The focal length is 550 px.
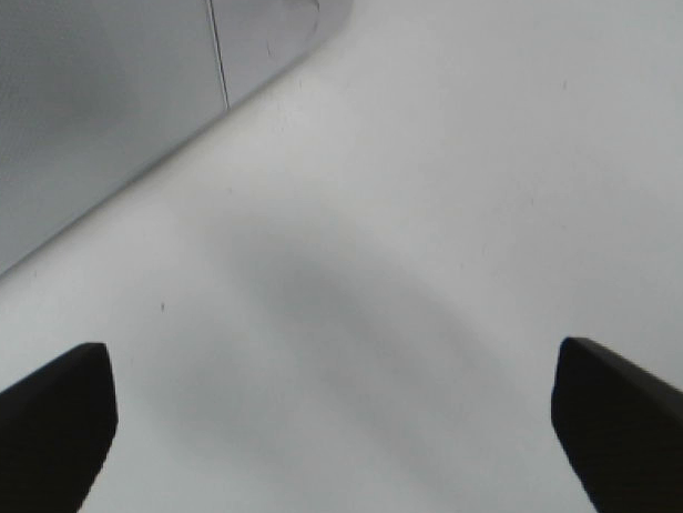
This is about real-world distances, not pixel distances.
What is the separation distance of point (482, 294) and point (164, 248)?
7.21 inches

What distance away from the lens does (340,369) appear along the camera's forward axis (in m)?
0.295

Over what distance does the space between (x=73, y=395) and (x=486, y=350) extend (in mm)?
244

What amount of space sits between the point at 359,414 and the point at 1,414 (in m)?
0.218

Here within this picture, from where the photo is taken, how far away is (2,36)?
0.191m

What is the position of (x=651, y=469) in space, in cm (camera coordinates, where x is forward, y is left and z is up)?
(9.1, -5.0, -3.4)

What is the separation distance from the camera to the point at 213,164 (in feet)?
1.081

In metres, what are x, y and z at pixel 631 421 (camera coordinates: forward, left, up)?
(0.096, -0.050, -0.028)

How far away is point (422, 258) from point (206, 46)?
16.6 cm

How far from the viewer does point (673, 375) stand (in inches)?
12.36

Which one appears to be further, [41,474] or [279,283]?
[279,283]

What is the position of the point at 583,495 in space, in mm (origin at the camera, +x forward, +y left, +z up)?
(286, -123, -121)

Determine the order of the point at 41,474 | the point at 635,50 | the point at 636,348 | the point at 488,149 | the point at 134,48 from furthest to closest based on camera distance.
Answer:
the point at 635,50, the point at 488,149, the point at 636,348, the point at 134,48, the point at 41,474

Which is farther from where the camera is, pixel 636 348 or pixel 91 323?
pixel 636 348

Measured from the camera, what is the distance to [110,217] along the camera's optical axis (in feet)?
1.017

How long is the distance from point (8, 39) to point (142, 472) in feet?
0.629

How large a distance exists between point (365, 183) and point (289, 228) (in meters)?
0.056

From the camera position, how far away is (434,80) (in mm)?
373

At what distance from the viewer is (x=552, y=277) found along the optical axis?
328 millimetres

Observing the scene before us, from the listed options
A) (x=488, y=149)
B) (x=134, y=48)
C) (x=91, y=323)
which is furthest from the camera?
(x=488, y=149)

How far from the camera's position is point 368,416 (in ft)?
0.944

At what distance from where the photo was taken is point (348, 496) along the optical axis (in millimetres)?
268

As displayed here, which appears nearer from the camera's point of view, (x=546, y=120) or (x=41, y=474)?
(x=41, y=474)
